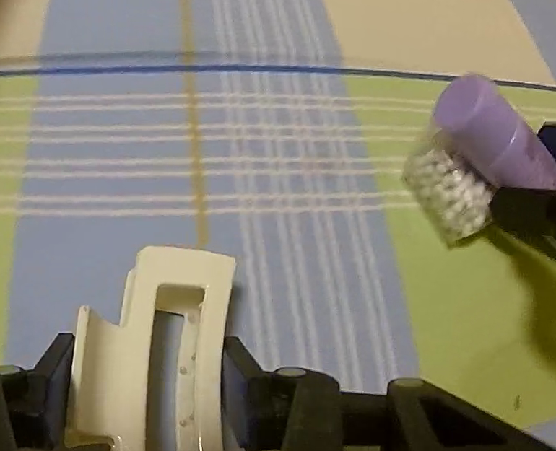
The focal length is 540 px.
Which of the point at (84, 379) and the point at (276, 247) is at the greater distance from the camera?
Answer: The point at (276, 247) is the more distant one.
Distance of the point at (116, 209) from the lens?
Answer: The depth is 19.4 cm.
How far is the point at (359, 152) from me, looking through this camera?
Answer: Estimated at 23.2 cm.
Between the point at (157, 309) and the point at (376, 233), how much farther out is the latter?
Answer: The gap is 5.7 cm.
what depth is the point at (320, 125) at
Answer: Looks like 23.4 cm.
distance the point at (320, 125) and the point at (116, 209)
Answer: Approximately 9.6 cm.
